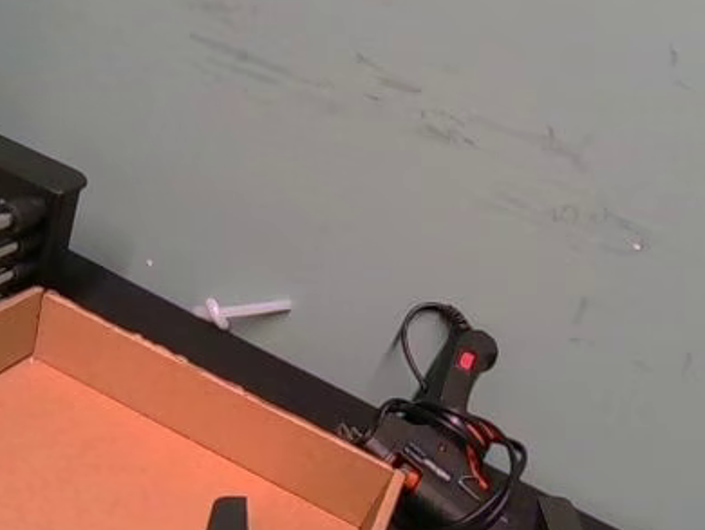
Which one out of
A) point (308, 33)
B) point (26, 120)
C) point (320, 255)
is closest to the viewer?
point (308, 33)

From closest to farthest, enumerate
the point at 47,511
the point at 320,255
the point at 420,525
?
the point at 47,511 < the point at 420,525 < the point at 320,255

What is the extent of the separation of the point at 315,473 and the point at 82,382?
0.129 m

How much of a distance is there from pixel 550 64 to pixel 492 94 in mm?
31

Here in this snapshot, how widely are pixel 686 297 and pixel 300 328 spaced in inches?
8.68

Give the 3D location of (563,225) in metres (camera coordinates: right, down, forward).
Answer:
(0.110, -0.021, 0.371)

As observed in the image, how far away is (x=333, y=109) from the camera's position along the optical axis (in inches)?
15.62

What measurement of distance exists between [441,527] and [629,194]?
188mm

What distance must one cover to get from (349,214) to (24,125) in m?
0.229

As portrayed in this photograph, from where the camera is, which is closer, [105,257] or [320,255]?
[320,255]

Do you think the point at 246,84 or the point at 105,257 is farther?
the point at 105,257

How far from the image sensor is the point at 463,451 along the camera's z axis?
1.130ft

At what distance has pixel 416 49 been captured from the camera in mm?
373

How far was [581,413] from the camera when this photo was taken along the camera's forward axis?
397 millimetres

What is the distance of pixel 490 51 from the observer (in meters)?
0.360

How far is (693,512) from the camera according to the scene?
0.390 m

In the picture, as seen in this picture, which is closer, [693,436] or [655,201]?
[655,201]

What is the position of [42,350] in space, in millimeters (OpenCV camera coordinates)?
(-158, 43, 363)

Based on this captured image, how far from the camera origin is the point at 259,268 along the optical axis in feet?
1.449

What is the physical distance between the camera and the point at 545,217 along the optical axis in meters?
0.374

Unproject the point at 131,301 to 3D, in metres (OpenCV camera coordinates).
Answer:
(-0.138, 0.023, 0.448)

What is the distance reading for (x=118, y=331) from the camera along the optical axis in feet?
1.132

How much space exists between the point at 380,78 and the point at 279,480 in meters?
0.213
